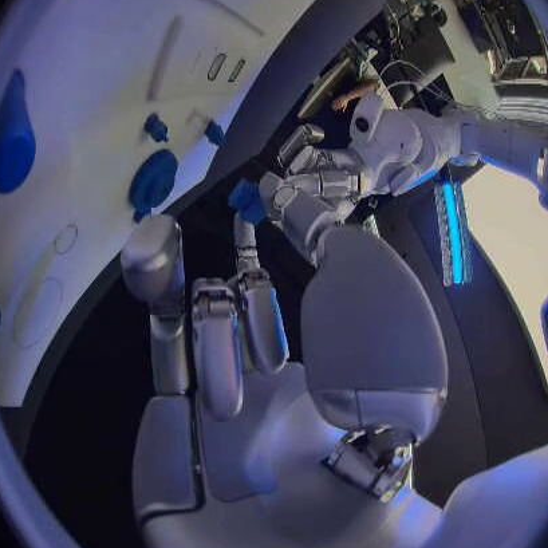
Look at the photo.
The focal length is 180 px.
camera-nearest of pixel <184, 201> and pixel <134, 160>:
Pixel <134, 160>.
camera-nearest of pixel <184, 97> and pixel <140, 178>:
Pixel <184, 97>.
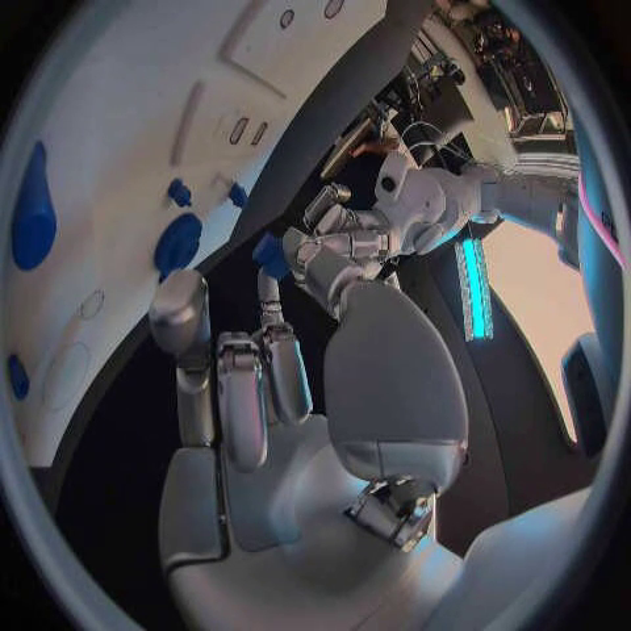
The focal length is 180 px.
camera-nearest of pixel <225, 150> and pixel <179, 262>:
Pixel <225, 150>.
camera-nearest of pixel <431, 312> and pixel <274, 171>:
Pixel <274, 171>.
